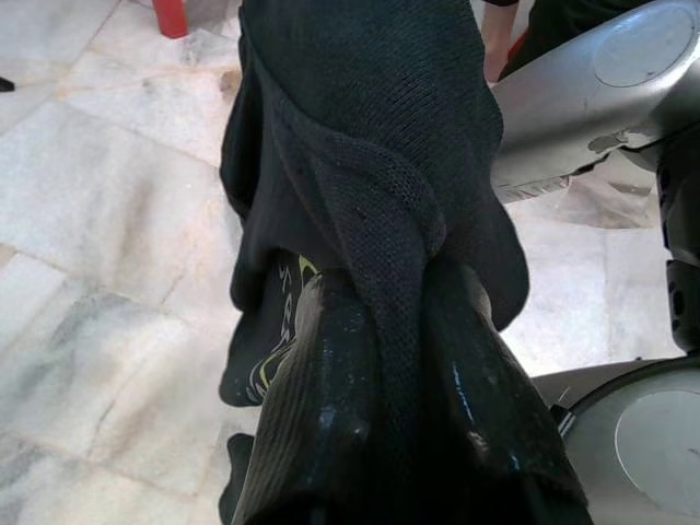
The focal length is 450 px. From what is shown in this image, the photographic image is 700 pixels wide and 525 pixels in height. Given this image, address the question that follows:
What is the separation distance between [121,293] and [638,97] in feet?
2.811

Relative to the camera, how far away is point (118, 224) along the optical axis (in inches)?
34.64

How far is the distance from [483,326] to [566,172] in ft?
0.984

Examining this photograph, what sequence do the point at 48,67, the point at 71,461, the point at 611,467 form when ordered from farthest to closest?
the point at 48,67 → the point at 71,461 → the point at 611,467

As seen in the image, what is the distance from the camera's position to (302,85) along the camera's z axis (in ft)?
0.293

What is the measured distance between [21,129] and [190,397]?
678mm

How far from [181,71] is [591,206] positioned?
3.252 ft

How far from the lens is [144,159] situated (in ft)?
3.045

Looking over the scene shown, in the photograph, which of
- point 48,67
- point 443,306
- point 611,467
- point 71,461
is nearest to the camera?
point 443,306

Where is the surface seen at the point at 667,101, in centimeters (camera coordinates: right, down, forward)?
(18.0, -9.3, 25.2)

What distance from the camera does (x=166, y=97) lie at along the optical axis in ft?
3.209

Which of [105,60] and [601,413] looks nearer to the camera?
[601,413]

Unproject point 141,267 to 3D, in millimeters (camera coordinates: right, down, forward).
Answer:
(-414, 10, 856)

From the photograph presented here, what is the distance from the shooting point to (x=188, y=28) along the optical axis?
1042 mm

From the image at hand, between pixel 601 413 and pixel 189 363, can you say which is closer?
pixel 601 413

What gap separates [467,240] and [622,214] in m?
1.099

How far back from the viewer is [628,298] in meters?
0.953

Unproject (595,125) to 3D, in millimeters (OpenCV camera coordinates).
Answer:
(153, -87, 279)

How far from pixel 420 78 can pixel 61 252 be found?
3.179ft

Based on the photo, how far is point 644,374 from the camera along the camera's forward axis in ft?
0.738

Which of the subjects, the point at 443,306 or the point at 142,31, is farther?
the point at 142,31

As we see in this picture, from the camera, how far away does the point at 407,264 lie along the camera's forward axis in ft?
0.227

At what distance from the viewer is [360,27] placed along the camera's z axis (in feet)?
0.270
